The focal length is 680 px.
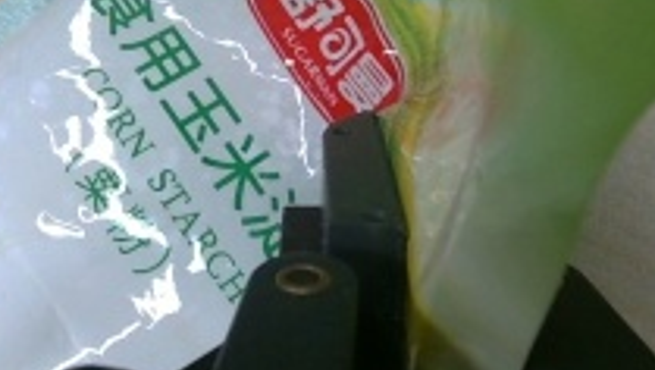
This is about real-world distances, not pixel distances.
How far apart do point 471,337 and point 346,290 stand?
1.4cm

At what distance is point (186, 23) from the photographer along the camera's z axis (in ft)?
0.393

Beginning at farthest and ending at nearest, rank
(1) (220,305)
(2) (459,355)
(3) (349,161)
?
(1) (220,305), (3) (349,161), (2) (459,355)

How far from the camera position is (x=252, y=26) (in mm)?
122

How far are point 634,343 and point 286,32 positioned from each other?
0.258ft

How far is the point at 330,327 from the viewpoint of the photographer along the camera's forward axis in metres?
0.067

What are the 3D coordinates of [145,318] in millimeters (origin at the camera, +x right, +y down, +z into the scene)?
(-28, 20, 107)

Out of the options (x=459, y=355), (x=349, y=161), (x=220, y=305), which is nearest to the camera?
(x=459, y=355)

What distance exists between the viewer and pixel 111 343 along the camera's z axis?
106mm

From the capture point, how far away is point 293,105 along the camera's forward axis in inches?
4.67

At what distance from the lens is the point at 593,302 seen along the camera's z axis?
0.075 metres

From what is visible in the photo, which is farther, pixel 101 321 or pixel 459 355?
pixel 101 321

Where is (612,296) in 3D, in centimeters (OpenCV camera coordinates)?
(5.0, 1.9, 12.3)

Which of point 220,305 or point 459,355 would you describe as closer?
point 459,355

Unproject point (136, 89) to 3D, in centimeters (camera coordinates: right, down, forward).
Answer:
(-3.3, -1.7, 11.6)

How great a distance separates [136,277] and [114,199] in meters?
0.013

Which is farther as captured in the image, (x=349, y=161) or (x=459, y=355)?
(x=349, y=161)

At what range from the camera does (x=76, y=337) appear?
0.106 meters

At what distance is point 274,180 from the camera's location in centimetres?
11.4

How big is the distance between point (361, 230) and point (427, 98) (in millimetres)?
27

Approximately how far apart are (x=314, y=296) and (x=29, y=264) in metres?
0.058

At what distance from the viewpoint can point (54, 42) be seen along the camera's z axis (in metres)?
0.119

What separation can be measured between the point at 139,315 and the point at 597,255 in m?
0.080
